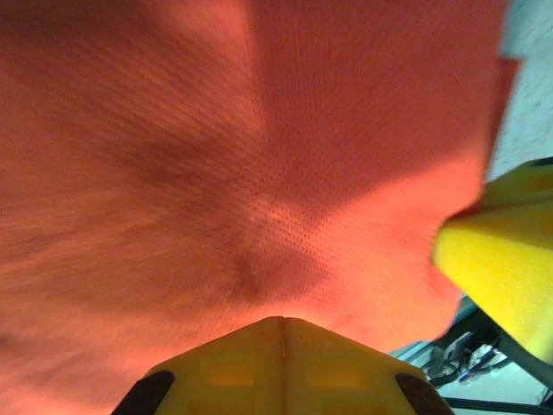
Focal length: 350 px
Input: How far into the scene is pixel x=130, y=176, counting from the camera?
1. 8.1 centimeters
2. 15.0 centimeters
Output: 1. 8.1 centimeters
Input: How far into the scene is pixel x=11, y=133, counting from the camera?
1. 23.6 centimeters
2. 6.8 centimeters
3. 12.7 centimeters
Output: 2. 6.8 centimeters
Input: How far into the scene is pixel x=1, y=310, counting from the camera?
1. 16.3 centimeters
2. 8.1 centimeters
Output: 2. 8.1 centimeters
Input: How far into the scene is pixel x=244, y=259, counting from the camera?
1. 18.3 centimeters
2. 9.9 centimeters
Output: 2. 9.9 centimeters
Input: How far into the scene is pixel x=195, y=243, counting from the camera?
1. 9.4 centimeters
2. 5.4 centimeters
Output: 1. 9.4 centimeters
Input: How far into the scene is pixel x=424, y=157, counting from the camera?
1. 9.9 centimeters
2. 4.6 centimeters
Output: 1. 9.9 centimeters
